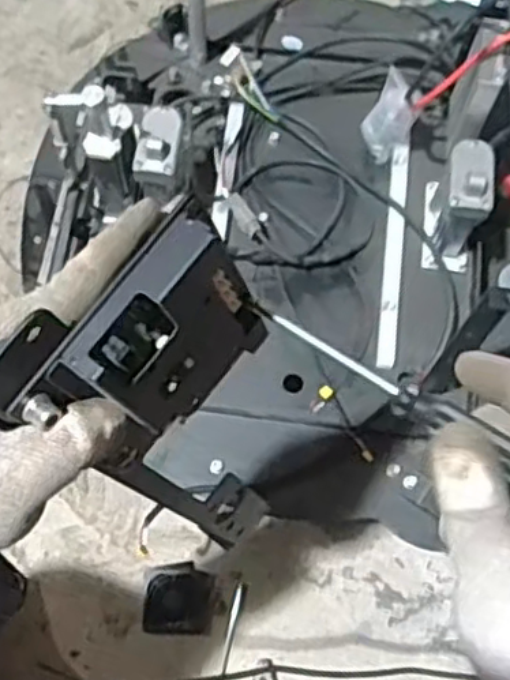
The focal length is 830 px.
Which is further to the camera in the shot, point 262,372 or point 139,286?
point 262,372

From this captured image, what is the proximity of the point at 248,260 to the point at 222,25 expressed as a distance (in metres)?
0.292

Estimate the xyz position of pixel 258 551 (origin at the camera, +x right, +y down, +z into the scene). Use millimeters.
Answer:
(3, 231, 908)

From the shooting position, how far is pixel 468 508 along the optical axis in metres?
0.309

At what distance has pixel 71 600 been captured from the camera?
0.878m

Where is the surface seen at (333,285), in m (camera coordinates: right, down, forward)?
(0.078, -0.055, 0.843)

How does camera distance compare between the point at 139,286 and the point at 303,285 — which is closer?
the point at 139,286

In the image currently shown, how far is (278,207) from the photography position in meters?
0.870

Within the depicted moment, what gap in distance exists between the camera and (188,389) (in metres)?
0.339

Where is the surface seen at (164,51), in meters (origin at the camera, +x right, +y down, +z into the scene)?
(-0.102, -0.324, 0.932)

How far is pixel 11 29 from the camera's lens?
3.746 ft

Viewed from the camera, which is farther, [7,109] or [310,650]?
[7,109]

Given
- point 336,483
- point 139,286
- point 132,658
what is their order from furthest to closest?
point 132,658, point 336,483, point 139,286

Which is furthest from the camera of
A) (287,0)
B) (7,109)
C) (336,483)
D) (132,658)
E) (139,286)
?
(7,109)

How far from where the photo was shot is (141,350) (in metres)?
0.302

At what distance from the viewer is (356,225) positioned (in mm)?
864

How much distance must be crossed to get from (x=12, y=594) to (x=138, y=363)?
0.140m

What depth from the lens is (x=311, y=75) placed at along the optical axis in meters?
0.935

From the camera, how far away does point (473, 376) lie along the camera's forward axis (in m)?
0.349

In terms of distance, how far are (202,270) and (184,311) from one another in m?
0.017

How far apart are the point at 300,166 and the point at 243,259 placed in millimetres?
127

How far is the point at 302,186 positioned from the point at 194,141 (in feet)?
0.406

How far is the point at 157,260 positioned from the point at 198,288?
0.019m
